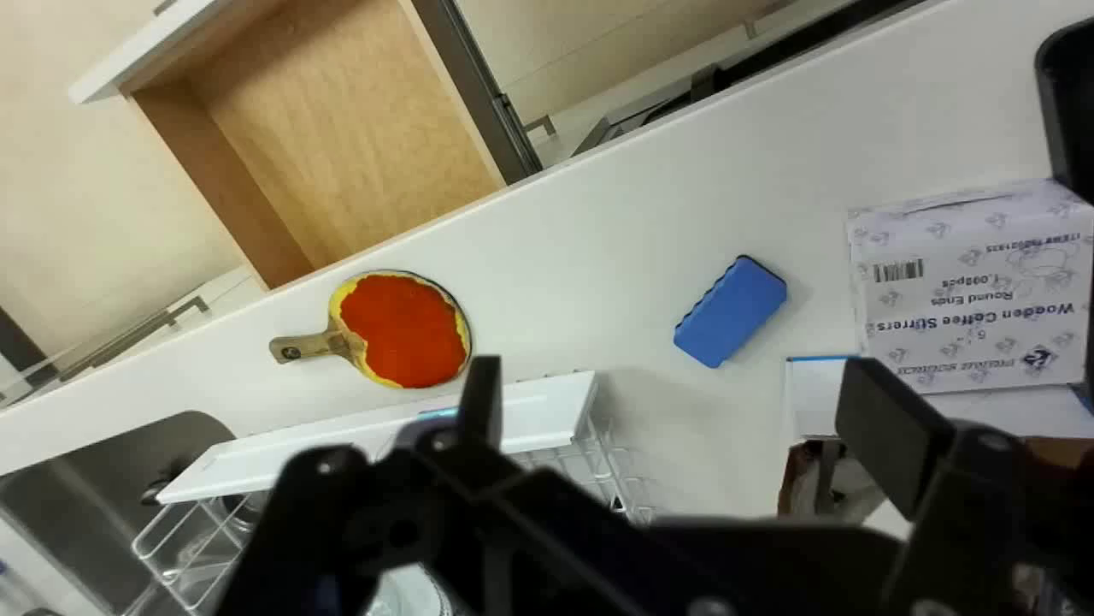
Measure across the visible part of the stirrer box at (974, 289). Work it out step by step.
Real size ≈ 14.7 cm
Endpoints: (968, 191), (982, 390)
Apparent size = √((982 - 968)² + (390 - 191)²) = 199 px
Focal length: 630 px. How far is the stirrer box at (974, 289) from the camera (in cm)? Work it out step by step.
Distance = focal length × real size / apparent size = 630 × 14.7 / 199 = 46.5 cm
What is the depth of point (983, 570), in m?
0.08
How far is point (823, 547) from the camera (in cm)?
9.1
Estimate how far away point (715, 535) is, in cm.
9.4
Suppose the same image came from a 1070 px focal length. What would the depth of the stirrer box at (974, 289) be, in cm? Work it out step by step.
Distance = focal length × real size / apparent size = 1070 × 14.7 / 199 = 79.0 cm
